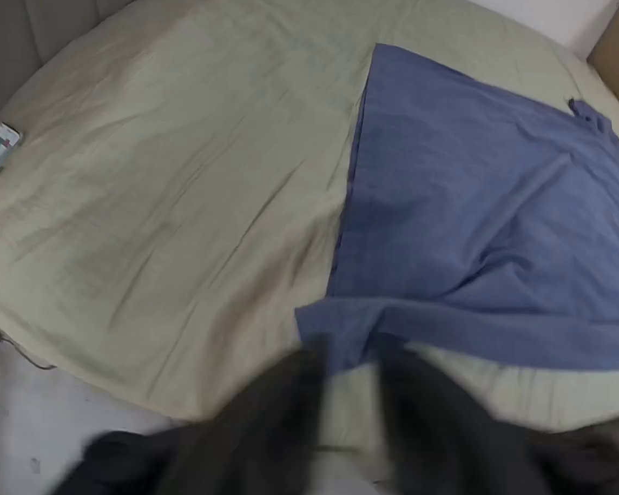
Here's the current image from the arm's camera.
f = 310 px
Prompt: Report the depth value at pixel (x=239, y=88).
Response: 12.3in or so.

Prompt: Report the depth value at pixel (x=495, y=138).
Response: 12.7in or so.

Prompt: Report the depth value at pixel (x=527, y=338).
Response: 8.1in or so.

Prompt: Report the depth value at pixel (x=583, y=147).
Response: 13.7in or so.

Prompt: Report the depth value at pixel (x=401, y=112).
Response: 12.5in or so.

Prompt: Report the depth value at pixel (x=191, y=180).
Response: 9.8in or so.

